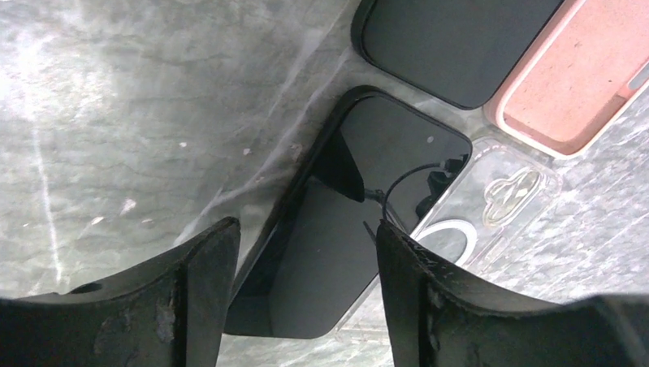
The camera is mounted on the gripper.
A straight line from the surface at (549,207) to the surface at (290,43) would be 7.9 inches long.
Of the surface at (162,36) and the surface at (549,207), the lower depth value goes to the surface at (162,36).
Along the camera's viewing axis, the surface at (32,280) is 5.4 inches out.
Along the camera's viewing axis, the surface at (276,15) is 4.3 inches out.
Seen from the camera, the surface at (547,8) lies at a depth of 5.2 inches.
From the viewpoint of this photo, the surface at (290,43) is 4.6 inches away.
